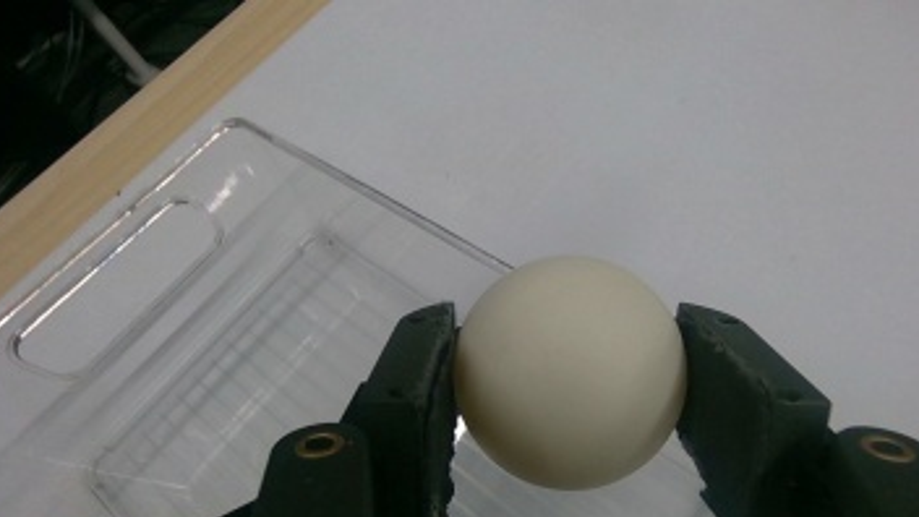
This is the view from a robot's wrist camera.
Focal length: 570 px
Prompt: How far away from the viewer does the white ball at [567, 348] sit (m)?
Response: 0.086 meters

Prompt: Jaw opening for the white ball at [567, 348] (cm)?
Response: 3.8 centimeters

